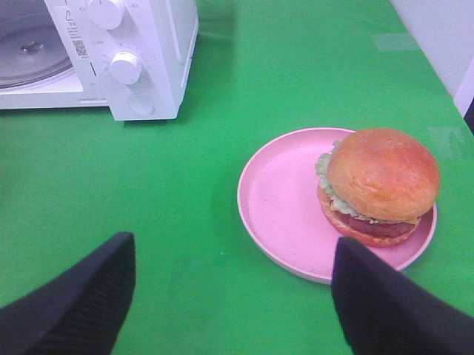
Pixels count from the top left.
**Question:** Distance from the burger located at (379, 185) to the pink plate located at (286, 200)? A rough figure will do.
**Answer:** 124 mm.

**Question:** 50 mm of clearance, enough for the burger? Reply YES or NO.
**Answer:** NO.

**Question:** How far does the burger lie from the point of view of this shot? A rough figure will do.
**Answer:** 335 mm.

